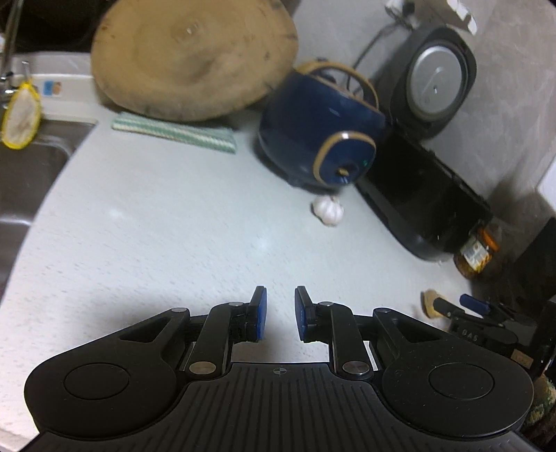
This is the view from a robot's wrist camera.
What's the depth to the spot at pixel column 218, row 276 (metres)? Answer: 0.250 metres.
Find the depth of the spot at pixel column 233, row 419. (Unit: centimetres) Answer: 4.3 centimetres.
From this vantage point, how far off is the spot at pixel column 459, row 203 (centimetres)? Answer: 38.5 centimetres.
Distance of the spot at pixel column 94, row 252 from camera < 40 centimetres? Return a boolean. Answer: True
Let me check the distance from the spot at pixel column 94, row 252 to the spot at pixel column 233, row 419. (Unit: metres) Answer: 0.229 metres.
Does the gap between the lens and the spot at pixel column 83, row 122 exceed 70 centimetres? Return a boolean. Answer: False
